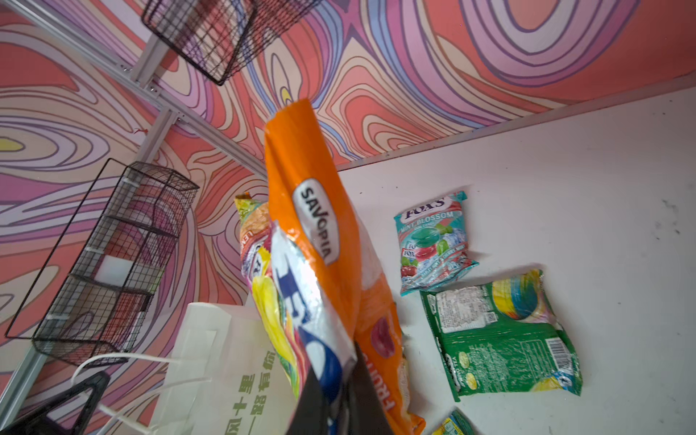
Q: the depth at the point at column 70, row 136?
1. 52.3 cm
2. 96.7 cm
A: 1
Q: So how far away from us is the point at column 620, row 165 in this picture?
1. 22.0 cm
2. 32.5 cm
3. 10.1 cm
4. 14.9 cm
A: 2
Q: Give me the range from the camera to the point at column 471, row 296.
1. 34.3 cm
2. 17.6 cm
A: 1
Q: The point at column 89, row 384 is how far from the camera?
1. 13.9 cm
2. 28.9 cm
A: 2
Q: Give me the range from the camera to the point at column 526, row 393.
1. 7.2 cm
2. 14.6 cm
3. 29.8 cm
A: 3
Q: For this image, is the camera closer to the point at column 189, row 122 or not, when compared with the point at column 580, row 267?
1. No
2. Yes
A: 1
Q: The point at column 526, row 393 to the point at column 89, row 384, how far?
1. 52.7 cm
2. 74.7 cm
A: 1
